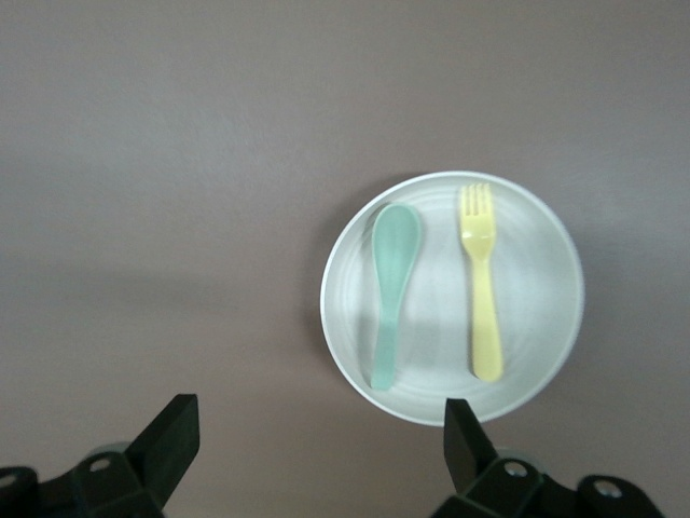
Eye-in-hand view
The straight-line distance between the gripper tips and the grey-green spoon at (396, 237) is 184 millimeters.
To center on the plate at (535, 261), the arm must translate right.
The remaining forward travel before the fingers are even with the fork at (478, 221) is 171 millimeters.
For alignment with the fork at (478, 221), the direction of travel is right.
Per the wrist feed, pointing the jaws at the plate at (535, 261) needs a move up.
In this camera frame, the fingers aim at the fork at (478, 221) once they move up.
